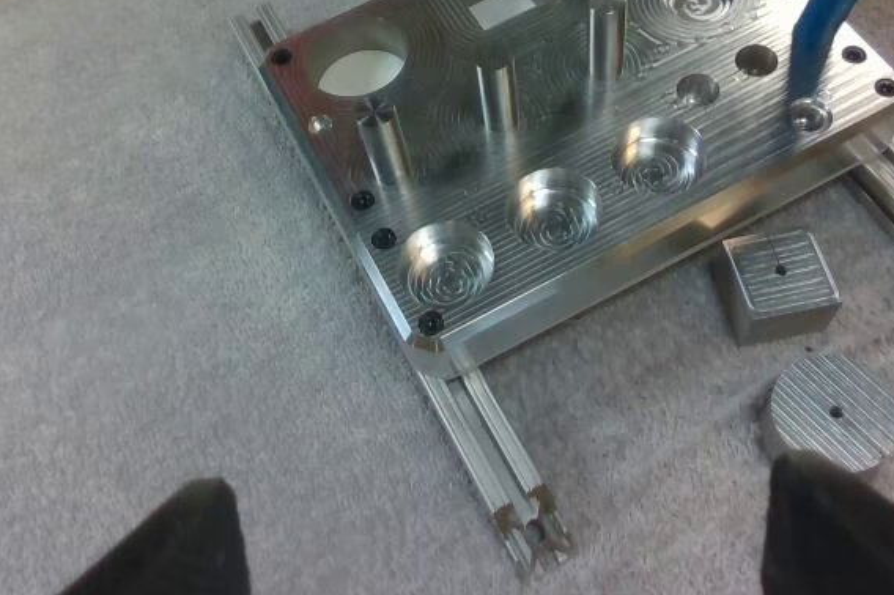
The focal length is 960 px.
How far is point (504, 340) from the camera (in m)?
0.40
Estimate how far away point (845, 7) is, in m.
0.41
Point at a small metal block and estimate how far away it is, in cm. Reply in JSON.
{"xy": [778, 290], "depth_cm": 40.6}
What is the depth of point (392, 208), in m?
0.41
